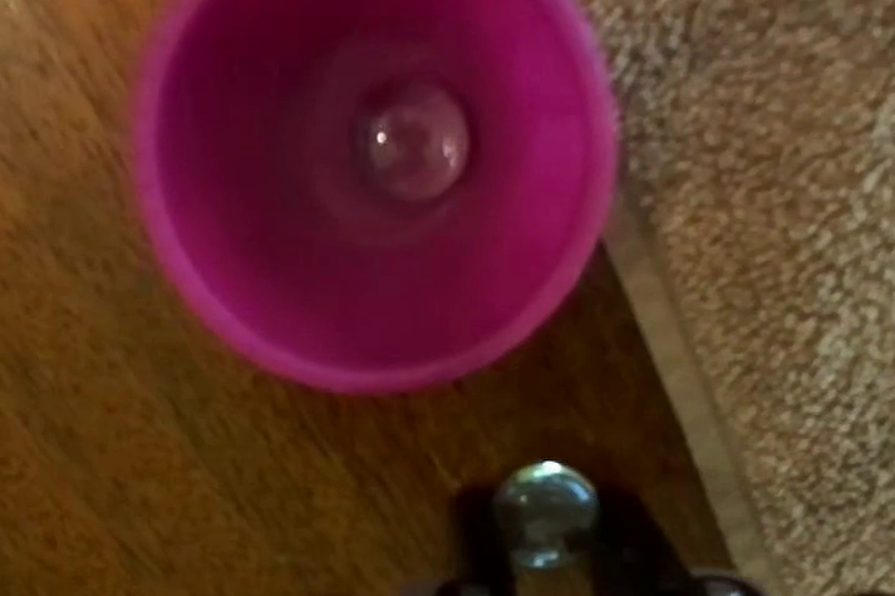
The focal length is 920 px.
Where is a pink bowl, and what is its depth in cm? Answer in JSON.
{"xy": [364, 280], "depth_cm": 14.2}
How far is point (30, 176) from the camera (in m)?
0.146
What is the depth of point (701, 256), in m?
0.149
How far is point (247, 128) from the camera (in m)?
0.128
